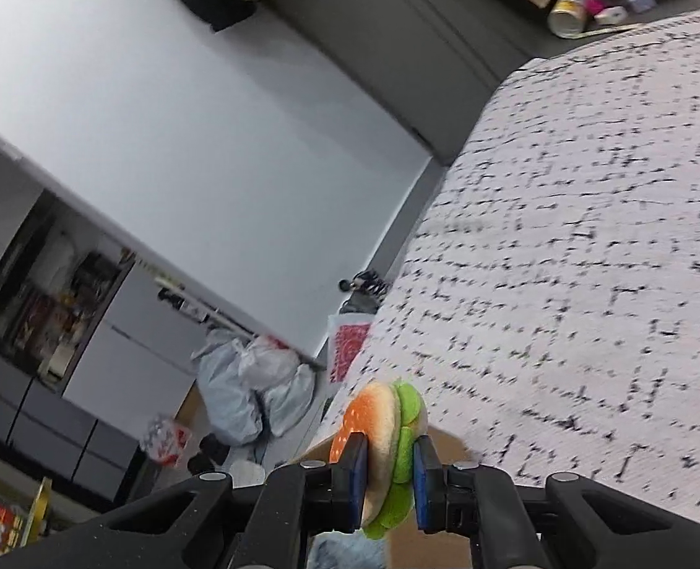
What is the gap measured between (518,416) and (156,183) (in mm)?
1269

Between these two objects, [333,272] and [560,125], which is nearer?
[560,125]

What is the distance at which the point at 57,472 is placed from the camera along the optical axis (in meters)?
2.437

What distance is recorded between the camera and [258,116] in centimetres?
143.7

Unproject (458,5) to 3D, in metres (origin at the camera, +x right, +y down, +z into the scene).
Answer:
(0.281, -0.791, 1.102)

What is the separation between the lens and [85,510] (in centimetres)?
245.5

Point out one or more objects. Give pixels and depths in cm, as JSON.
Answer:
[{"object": "box", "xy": [427, 544], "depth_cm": 21.9}, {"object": "plush hamburger", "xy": [380, 439], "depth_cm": 13.0}]

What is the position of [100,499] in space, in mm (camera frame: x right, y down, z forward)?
(-1727, 1384, 2541)

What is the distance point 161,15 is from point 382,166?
3.203 ft

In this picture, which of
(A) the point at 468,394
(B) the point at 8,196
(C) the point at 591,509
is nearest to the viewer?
(C) the point at 591,509

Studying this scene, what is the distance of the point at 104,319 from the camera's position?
225.2 cm

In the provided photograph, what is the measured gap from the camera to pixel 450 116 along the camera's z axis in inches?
60.48

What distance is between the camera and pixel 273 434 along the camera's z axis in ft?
5.102

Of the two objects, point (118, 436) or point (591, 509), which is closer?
point (591, 509)

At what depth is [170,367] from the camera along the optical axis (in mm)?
2430

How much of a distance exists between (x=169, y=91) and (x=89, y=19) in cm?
41.0

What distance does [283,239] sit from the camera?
1.482 metres

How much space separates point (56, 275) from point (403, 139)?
2.251 meters
